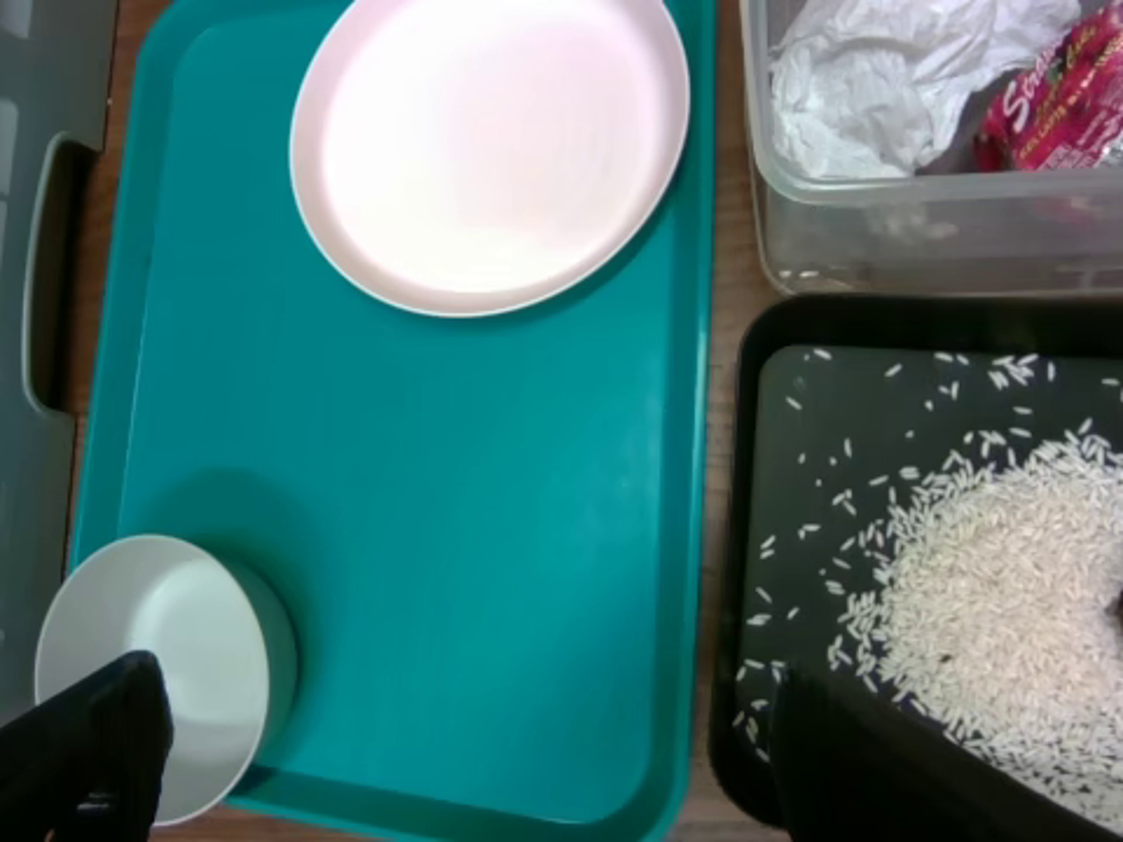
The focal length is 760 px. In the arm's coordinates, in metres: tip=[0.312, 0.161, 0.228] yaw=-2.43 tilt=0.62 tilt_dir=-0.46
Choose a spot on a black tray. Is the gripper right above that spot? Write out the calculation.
Black tray: at (1093, 335)
Where the gripper would land: (617, 574)
Error right in the picture ≈ 0.173 m
Error up in the picture ≈ 0.089 m
Picture right, in the arm's axes = (cos(yaw), sin(yaw)) = (cos(-2.43), sin(-2.43)) = (-0.757, -0.653)
Picture up, in the arm's axes = (-sin(yaw), cos(yaw)) = (0.653, -0.757)
Move = error right * picture right + error up * picture up = 0.173 * (-0.757, -0.653) + 0.089 * (0.653, -0.757) = (-0.073, -0.180) m
New position = tip + move = (0.312, 0.161) + (-0.073, -0.180) = (0.239, -0.019) m
Distance to move = sqrt((-0.073)^2 + (-0.180)^2) = 0.194 m
Lined up (within 0.02 m)? 0.194 >= 0.02, so no
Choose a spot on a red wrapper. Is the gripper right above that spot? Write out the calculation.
Red wrapper: at (1089, 108)
Where the gripper would land: (617, 574)
Error right in the picture ≈ 0.176 m
Error up in the picture ≈ 0.172 m
Picture right, in the arm's axes = (cos(yaw), sin(yaw)) = (cos(-2.43), sin(-2.43)) = (-0.757, -0.653)
Picture up, in the arm's axes = (-sin(yaw), cos(yaw)) = (0.653, -0.757)
Move = error right * picture right + error up * picture up = 0.176 * (-0.757, -0.653) + 0.172 * (0.653, -0.757) = (-0.021, -0.245) m
New position = tip + move = (0.312, 0.161) + (-0.021, -0.245) = (0.291, -0.084) m
Distance to move = sqrt((-0.021)^2 + (-0.245)^2) = 0.246 m
Lined up (within 0.02 m)? 0.246 >= 0.02, so no
